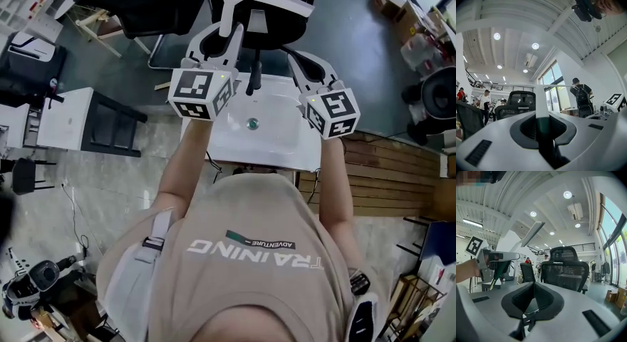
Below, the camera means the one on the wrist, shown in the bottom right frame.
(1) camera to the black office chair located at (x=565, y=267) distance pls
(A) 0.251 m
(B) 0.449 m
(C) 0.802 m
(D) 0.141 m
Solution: (B)
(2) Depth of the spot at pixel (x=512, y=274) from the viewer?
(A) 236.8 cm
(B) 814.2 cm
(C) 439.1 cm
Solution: (A)
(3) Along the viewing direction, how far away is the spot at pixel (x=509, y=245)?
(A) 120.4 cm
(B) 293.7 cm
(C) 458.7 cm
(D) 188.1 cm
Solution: (B)
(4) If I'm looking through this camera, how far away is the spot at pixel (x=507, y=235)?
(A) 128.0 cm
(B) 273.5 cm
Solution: (B)
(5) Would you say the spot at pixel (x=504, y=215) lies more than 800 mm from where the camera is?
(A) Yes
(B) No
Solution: (A)
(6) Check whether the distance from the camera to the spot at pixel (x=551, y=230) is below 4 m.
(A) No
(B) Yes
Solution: (A)
